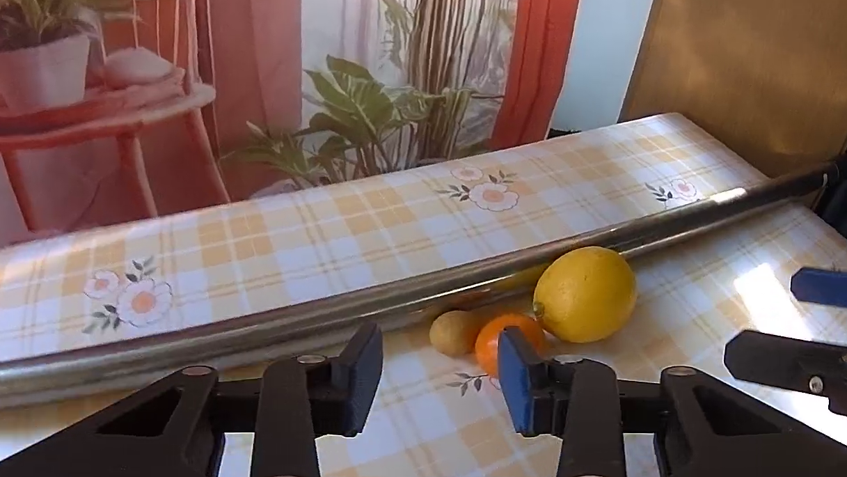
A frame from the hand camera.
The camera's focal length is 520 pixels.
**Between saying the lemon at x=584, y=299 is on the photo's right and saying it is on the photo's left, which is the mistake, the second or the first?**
the second

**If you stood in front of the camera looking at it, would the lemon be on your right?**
no

